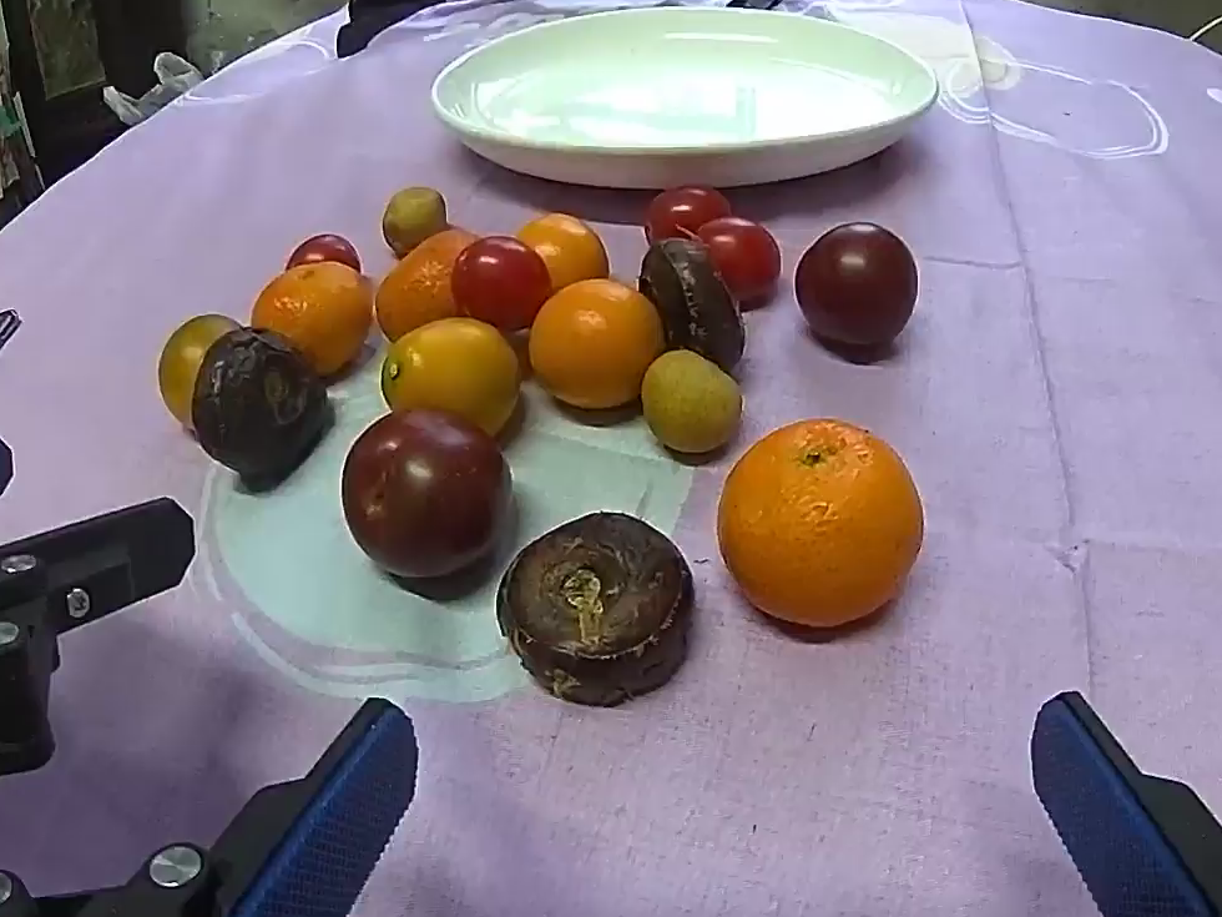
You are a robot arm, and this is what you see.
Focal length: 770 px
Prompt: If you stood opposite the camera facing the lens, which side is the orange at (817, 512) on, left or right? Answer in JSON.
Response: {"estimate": "left"}

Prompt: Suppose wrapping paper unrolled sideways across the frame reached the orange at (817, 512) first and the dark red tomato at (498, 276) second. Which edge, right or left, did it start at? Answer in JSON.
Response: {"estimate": "right"}

